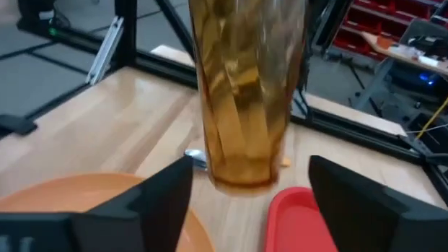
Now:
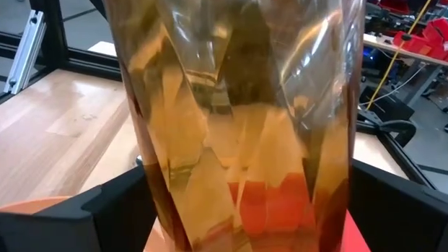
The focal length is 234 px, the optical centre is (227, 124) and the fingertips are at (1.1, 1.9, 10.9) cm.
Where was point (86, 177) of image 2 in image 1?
[141, 162]
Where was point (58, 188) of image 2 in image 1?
[119, 168]
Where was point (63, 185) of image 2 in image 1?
[123, 165]
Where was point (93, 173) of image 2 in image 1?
[147, 159]
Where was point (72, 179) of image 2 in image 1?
[130, 161]
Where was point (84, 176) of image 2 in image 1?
[140, 160]
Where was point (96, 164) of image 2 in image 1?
[150, 151]
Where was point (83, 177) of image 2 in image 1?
[139, 161]
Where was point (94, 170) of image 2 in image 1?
[148, 156]
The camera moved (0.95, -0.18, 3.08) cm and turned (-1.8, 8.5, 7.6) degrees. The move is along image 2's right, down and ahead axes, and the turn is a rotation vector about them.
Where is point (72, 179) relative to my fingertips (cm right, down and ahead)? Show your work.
Match in image 1: (130, 161)
Lens distortion: small, but the parallax is too slight for a reliable depth
Depth by eye ~ 27.9 cm
Right of the camera ~ -18.7 cm
Down from the camera ~ 6.7 cm
Offset = (right, down, depth) - fingertips = (-18.7, 6.7, 27.9) - (1.1, 1.9, 10.9) = (-19.8, 4.8, 17.0) cm
If I closed now, would that point be between the fingertips? no
